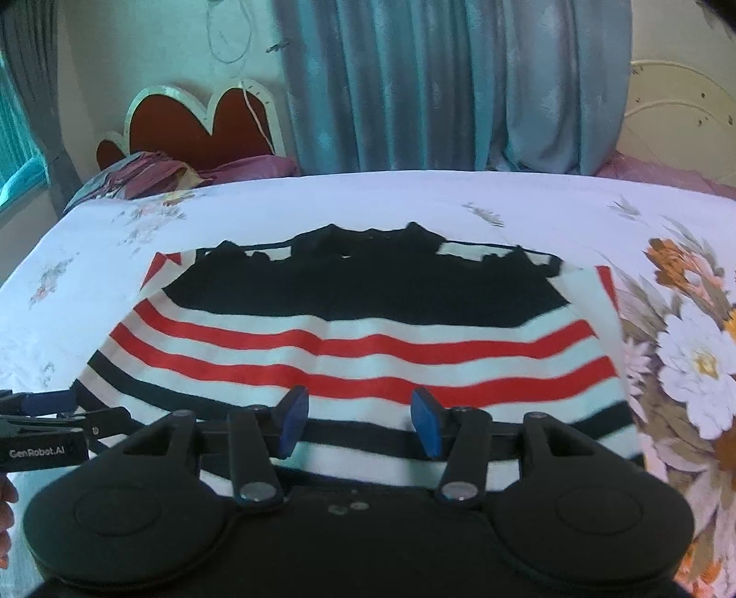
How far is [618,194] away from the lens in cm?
38.5

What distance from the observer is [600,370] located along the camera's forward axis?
0.579ft

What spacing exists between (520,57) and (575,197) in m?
1.013

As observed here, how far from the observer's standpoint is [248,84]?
1302 mm

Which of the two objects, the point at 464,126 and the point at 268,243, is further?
the point at 464,126

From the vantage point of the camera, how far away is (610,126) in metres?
0.950

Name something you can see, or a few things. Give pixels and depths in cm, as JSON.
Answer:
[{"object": "headboard", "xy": [198, 123], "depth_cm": 144.8}, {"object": "bedsheet", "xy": [321, 197], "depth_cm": 46.0}, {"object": "sweater", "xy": [349, 340], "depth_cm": 24.1}]

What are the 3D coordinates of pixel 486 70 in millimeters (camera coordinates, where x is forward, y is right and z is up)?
(1019, 495, 945)

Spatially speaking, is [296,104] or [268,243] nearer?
[268,243]

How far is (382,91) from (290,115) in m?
0.457

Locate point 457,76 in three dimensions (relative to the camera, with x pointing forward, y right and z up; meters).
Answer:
(1.124, 0.401, 0.976)

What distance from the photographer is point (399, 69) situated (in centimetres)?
113.8

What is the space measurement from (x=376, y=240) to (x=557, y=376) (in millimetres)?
223

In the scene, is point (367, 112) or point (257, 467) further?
point (367, 112)

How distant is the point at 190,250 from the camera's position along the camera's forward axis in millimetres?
378

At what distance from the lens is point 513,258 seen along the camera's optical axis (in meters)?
0.291

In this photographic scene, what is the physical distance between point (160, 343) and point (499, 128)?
140.1cm

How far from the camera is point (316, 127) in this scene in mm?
1387
